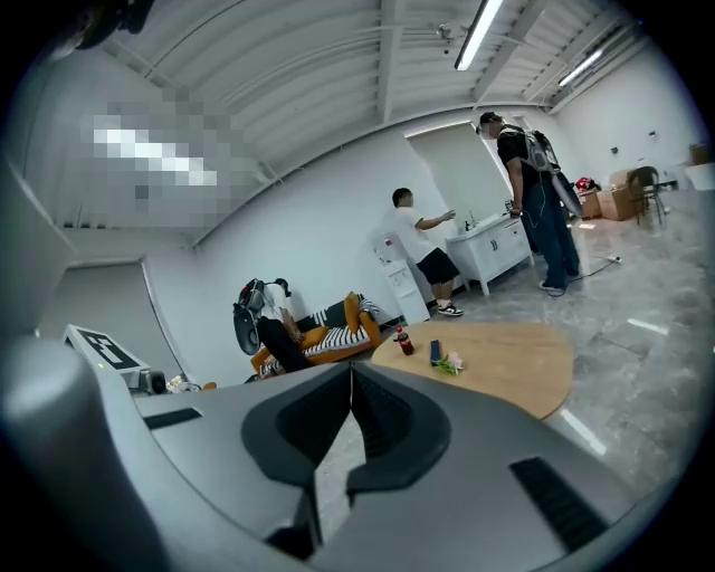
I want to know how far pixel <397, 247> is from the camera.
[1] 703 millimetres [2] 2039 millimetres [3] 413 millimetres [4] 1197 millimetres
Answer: 2
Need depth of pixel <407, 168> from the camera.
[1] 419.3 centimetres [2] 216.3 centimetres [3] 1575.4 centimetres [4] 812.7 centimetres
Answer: 2
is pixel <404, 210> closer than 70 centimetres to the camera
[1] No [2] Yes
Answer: 1
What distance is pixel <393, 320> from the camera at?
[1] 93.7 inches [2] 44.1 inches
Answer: 1
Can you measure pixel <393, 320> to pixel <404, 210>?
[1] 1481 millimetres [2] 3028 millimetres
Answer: 1
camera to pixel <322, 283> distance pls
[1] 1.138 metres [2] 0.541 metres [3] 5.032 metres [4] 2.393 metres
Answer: 4
